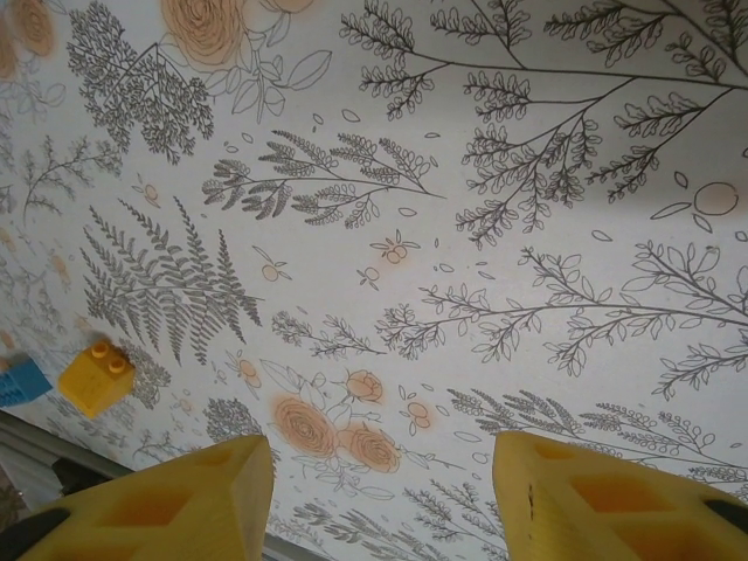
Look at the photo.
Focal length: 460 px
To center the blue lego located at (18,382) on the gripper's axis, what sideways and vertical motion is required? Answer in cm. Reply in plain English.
Aligning the claw with the blue lego located at (18,382) in the gripper frame takes 30.0 cm to the left and 16.5 cm down.

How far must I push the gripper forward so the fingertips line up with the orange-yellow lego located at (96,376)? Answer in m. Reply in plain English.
Counting only the direction the gripper points, the orange-yellow lego located at (96,376) is ahead of the jaw tips by 0.170 m.

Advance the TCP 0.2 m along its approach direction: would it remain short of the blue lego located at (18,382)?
Yes

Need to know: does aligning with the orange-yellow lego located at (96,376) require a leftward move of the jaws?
Yes

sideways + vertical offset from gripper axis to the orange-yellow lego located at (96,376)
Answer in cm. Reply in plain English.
The sideways and vertical offset from the gripper's axis to the orange-yellow lego located at (96,376) is 18.1 cm to the left and 10.8 cm down.

